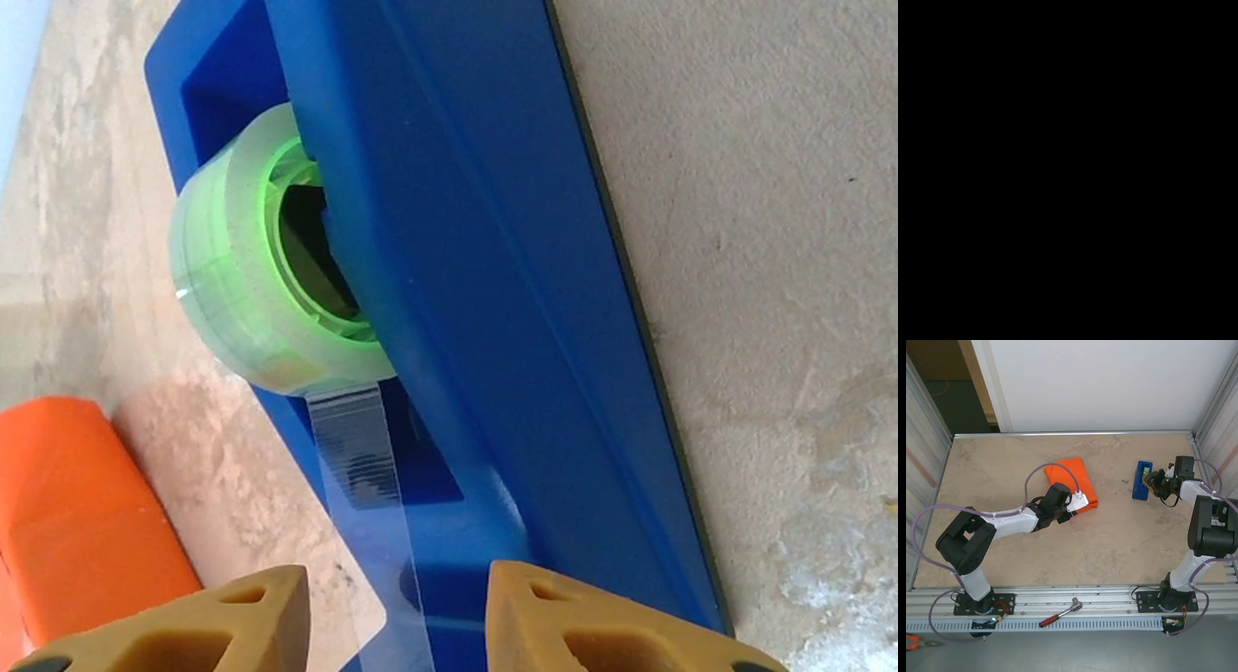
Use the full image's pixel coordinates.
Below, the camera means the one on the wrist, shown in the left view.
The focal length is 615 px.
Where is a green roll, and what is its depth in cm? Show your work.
Location: (261, 265)
Edge pixels: (217, 153), (309, 398)
Apparent size = sqrt((309 - 217)^2 + (398 - 153)^2) = 262 px
Real size ≈ 4.1 cm
Distance from the camera = focal length * real size / apparent size = 615 * 4.1 / 262 = 9.6 cm
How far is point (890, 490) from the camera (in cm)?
10.4
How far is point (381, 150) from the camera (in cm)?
8.8
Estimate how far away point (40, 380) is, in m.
0.433
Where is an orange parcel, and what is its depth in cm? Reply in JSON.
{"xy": [59, 498], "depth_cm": 28.2}
